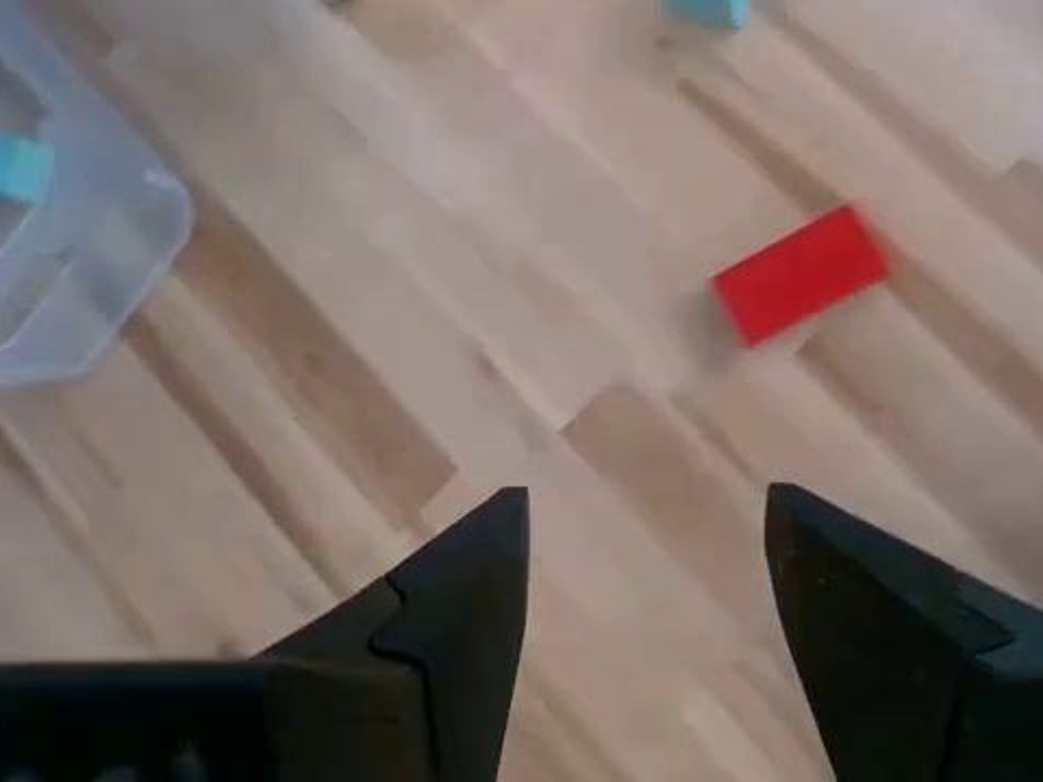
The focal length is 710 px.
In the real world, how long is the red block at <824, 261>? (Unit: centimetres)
5.7
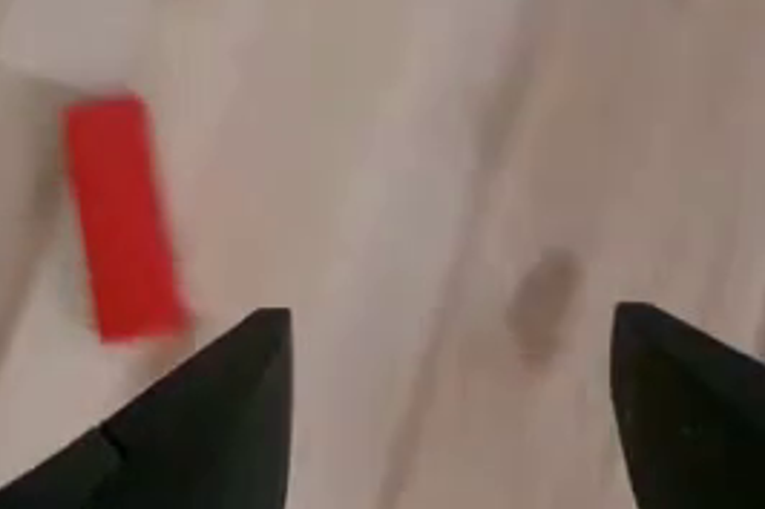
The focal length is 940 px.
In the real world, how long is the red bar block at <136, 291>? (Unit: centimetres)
7.5
